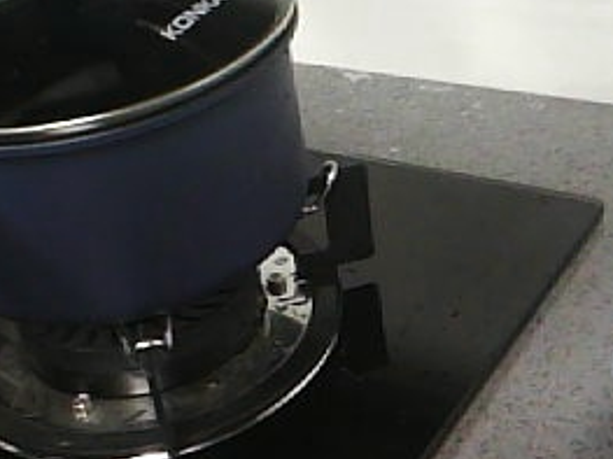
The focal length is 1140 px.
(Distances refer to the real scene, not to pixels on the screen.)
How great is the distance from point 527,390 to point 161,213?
0.17 m

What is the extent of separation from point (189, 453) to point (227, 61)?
151 millimetres

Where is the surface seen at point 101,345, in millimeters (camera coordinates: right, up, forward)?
(-80, -45, 438)

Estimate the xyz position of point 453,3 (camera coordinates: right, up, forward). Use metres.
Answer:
(0.083, 0.128, 0.658)

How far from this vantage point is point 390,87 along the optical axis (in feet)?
2.27

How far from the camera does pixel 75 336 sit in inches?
17.45

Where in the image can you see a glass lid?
(78, 45)

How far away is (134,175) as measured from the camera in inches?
15.18

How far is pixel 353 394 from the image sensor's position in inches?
18.24

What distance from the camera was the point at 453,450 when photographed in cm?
43.6

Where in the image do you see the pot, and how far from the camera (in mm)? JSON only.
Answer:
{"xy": [124, 208], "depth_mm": 392}

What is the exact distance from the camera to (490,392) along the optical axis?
1.509 feet

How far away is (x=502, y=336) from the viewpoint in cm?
48.4

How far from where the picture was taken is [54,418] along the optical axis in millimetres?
452
